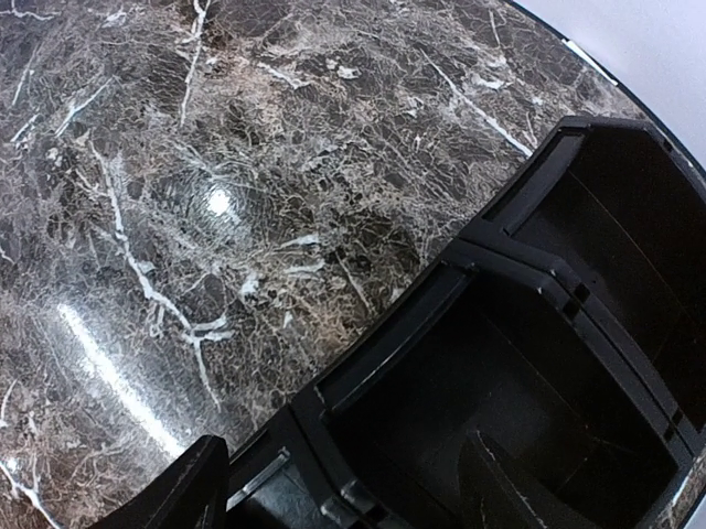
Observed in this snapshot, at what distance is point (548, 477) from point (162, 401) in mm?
251

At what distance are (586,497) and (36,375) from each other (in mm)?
396

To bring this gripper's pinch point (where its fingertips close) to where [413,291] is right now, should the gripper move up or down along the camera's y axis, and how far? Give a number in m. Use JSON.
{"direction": "up", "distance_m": 0.039}

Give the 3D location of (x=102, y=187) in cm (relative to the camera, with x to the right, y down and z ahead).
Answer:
(-18.0, -5.8, 24.0)

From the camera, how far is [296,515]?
0.194 metres

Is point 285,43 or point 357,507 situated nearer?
point 357,507

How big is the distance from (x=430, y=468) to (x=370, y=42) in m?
0.297

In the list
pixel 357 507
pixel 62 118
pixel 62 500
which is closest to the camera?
pixel 357 507

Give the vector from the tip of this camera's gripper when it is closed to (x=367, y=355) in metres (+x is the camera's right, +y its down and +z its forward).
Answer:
(0.011, -0.009, 0.081)

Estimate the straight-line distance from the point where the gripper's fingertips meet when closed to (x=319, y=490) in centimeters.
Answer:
5.3

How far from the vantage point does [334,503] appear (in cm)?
12.6

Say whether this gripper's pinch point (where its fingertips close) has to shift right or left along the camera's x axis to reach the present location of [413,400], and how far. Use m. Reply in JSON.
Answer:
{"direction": "right", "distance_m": 0.040}

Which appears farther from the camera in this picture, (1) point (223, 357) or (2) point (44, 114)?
(2) point (44, 114)

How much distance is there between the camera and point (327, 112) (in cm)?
24.3

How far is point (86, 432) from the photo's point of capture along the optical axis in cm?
20.6

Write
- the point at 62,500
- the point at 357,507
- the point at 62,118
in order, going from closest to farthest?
the point at 357,507
the point at 62,500
the point at 62,118

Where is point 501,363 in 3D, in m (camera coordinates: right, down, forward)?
(0.094, 0.058, 0.206)

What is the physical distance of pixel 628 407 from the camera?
133 mm

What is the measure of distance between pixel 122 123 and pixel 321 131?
162 millimetres

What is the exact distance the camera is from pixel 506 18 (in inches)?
10.17

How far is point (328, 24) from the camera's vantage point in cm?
25.9

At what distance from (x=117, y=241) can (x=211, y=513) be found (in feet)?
0.693

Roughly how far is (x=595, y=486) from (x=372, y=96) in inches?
11.87

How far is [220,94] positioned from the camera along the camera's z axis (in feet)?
0.819

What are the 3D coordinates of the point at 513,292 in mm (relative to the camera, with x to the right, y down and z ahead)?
(77, 12, 158)

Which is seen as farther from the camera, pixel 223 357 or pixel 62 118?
pixel 62 118

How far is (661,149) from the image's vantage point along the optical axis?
0.488ft
